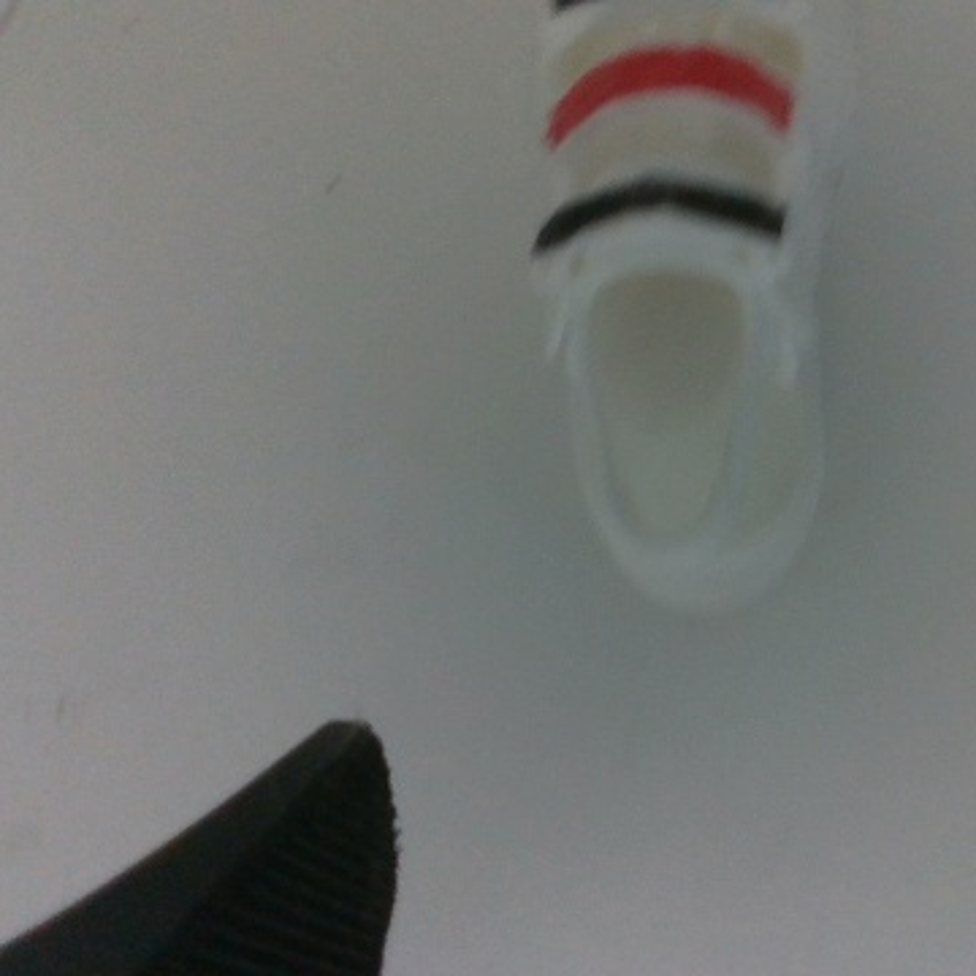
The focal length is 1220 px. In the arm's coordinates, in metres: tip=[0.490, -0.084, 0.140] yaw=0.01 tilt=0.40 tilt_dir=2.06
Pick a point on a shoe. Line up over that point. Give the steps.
Shoe: pixel (684, 323)
Going straight down, the gripper lands at: (837, 658)
Error right in the image ≈ -0.029 m
Error up in the image ≈ 0.065 m
Image right, in the arm's axes = (cos(yaw), sin(yaw)) = (cos(0.01), sin(0.01)) = (1.000, 0.010)
Image up, in the arm's axes = (-sin(yaw), cos(yaw)) = (-0.010, 1.000)
Move = error right × image right + error up × image up = -0.029 × (1.000, 0.010) + 0.065 × (-0.010, 1.000) = (-0.030, 0.065) m
New position = tip + move = (0.490, -0.084) + (-0.030, 0.065) = (0.460, -0.019) m
Length of the move = √((-0.030)² + 0.065²) = 0.072 m
Lined up already (within 0.02 m)? 0.072 ≥ 0.02, so no
